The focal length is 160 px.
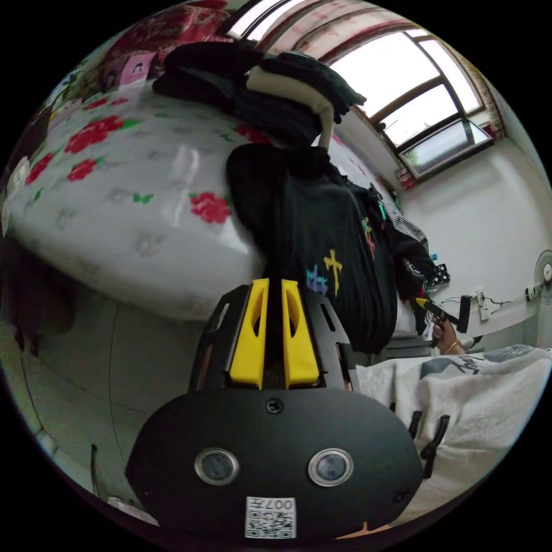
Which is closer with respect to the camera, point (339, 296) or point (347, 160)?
point (339, 296)

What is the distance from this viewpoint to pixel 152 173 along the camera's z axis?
0.24 meters

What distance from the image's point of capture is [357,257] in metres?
0.51

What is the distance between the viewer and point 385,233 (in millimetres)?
790

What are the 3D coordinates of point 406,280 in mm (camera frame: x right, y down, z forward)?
(717, -2, 730)

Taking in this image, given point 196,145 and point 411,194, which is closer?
point 196,145

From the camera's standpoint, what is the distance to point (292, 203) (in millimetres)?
360

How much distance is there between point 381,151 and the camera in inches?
58.04

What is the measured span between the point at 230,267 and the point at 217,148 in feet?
1.24

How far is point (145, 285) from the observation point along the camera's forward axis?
0.673 feet

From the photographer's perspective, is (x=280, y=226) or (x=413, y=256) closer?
(x=280, y=226)

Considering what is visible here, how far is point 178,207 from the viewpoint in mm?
259

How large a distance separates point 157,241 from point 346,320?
1.555 feet

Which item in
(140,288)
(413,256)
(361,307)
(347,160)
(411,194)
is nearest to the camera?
(140,288)

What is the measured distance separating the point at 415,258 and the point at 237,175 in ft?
3.27

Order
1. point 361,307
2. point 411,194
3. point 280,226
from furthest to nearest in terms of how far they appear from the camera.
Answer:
point 411,194 → point 361,307 → point 280,226

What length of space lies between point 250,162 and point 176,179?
7.71 inches

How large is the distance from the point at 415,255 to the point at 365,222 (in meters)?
0.47

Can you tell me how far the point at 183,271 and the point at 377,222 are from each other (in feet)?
3.34

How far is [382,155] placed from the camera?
152.5 cm

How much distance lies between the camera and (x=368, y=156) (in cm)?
160.7

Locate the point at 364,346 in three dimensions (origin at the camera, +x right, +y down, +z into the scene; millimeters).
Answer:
(313, 237, 505)

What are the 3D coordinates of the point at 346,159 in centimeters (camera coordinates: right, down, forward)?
(58.0, -103.1, 107.4)
